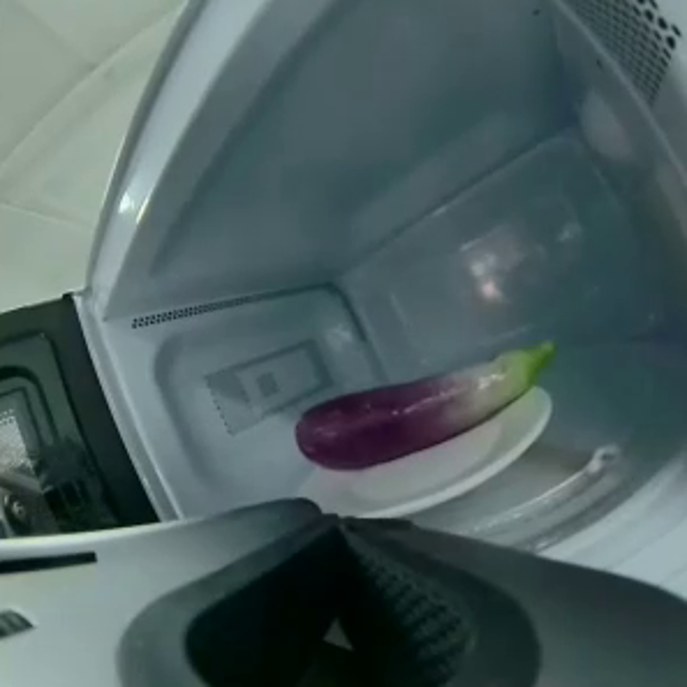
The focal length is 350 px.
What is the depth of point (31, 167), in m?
2.27
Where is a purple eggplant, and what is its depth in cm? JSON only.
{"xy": [364, 429], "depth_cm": 19.1}
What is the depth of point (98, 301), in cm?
20.6
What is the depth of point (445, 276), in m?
0.33
